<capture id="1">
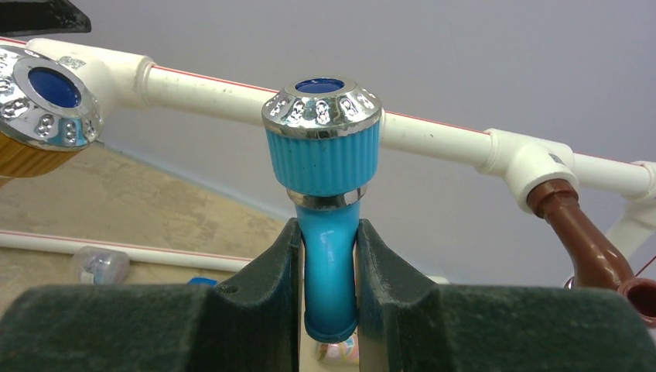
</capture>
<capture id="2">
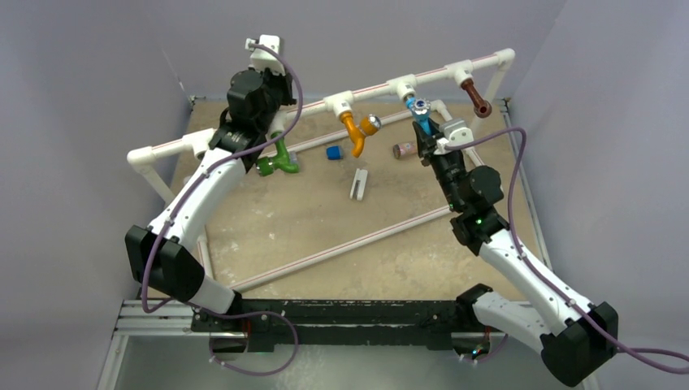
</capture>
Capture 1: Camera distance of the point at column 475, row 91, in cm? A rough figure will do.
~49cm
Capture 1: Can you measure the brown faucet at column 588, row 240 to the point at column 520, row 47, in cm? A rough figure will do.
~36cm
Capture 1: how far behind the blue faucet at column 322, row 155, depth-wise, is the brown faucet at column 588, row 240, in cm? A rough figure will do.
~9cm
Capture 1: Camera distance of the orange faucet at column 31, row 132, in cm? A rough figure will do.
~10cm
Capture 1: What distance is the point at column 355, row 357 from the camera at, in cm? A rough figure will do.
~46cm
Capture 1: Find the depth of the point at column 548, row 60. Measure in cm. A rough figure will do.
~44cm
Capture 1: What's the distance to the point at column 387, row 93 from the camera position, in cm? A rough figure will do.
~54cm
